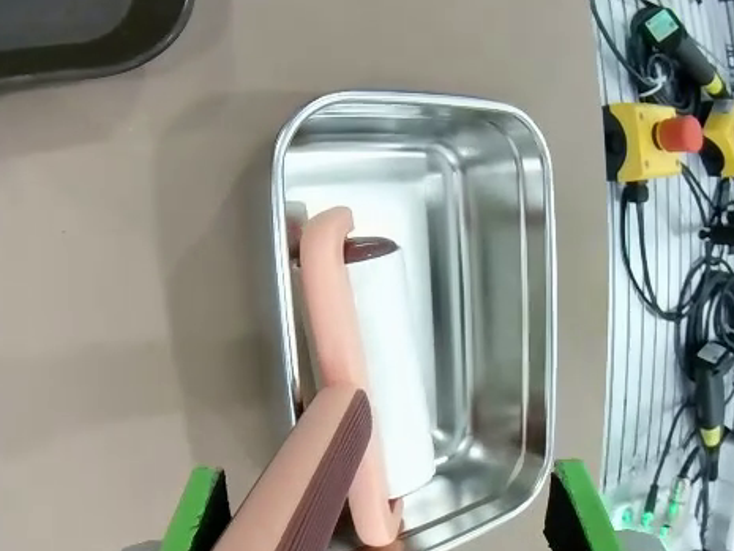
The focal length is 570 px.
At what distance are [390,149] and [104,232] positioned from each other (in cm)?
13.0

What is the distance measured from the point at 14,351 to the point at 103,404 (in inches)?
1.64

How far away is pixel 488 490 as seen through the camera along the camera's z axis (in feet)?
0.852

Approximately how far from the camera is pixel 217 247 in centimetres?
22.7

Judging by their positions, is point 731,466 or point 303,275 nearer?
point 303,275

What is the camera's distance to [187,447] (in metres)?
0.225

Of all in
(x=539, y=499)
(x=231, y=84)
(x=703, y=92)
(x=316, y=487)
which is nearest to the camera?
(x=316, y=487)

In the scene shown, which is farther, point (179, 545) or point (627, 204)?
point (627, 204)

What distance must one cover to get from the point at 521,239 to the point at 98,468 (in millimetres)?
208

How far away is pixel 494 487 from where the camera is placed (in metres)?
0.260

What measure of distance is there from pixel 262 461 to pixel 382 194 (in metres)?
0.132

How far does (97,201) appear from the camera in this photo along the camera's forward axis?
0.201 meters

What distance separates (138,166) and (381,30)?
129 mm

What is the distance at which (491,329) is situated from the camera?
27.5cm

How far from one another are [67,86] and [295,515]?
0.176 meters

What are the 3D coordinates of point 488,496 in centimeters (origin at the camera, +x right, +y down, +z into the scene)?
(5.8, 10.5, 25.6)

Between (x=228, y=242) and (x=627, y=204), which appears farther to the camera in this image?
(x=627, y=204)

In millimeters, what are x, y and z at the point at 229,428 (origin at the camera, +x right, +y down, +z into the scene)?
(-59, 65, 234)

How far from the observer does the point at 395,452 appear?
0.718 ft

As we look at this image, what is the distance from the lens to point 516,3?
29.8 centimetres

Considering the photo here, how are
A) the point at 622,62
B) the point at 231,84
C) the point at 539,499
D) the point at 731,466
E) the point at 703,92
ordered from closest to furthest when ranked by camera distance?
the point at 231,84 < the point at 539,499 < the point at 622,62 < the point at 703,92 < the point at 731,466

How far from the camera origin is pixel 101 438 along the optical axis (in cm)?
20.6

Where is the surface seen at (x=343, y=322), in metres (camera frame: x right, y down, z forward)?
(-0.008, 0.016, 0.193)
